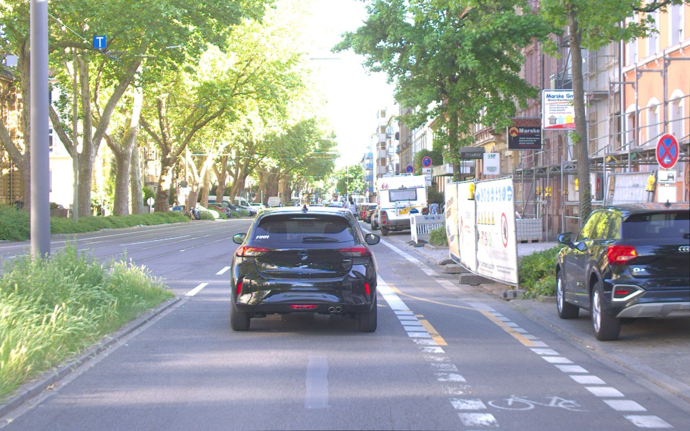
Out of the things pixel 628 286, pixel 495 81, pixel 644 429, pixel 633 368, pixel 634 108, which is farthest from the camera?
pixel 495 81

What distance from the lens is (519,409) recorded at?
929 cm

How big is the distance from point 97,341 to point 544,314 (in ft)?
23.8

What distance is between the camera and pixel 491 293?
2122 cm

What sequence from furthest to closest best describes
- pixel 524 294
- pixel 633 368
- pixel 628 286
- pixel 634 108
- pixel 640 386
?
pixel 634 108, pixel 524 294, pixel 628 286, pixel 633 368, pixel 640 386

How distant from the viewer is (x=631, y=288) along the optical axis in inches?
517

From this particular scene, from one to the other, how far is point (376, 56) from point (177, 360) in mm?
31113

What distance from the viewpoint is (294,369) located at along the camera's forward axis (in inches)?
440

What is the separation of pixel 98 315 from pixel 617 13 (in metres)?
10.2

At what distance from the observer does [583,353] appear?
13031mm

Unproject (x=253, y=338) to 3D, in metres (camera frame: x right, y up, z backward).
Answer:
(-0.98, -1.41, -13.63)

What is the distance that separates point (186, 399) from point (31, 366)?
1.35 meters

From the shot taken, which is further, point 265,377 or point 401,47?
point 401,47

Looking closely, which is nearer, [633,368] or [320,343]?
[633,368]

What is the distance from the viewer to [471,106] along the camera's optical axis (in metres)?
39.3

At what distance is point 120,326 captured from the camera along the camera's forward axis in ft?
45.5

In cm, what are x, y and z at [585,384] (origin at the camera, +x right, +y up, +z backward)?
(212, -150, -1070)

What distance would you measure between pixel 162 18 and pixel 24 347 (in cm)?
4123

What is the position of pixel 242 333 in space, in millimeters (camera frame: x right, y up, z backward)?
(-1118, -1365, -13791)

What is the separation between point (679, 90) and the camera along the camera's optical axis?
31.0 metres

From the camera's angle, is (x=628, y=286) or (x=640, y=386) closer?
(x=640, y=386)

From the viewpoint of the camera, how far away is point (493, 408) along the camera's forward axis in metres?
9.26

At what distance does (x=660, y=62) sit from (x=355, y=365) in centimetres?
2336
